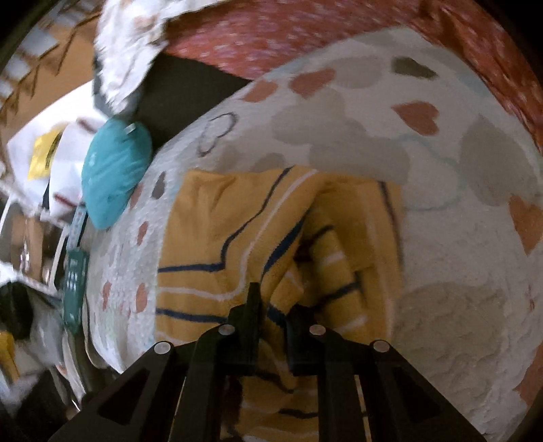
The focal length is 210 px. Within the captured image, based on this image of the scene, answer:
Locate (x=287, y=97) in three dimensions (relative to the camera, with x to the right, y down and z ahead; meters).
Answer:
(0.033, -0.225, 0.291)

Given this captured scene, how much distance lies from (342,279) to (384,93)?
25.2cm

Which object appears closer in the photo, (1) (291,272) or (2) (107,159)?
(1) (291,272)

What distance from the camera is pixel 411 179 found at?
161 millimetres

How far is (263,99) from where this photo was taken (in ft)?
1.073

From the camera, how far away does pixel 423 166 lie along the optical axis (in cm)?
15.6

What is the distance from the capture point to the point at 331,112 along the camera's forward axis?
0.771 feet

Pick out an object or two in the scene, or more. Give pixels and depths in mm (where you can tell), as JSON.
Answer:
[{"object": "sweater", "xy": [210, 238]}, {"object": "teal cushion", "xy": [115, 173], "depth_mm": 481}]

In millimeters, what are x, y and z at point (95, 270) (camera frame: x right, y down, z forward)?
(-639, 136, 563)

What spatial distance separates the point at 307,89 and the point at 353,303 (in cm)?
31.7

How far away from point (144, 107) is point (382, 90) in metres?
0.619

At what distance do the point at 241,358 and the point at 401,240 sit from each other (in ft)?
0.508

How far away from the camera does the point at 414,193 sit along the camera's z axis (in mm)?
156

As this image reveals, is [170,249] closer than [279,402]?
No

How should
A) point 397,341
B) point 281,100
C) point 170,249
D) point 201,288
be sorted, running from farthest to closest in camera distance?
point 281,100
point 170,249
point 201,288
point 397,341

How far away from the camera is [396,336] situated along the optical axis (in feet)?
0.408

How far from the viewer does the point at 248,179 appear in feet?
0.620

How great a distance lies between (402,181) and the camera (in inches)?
6.51
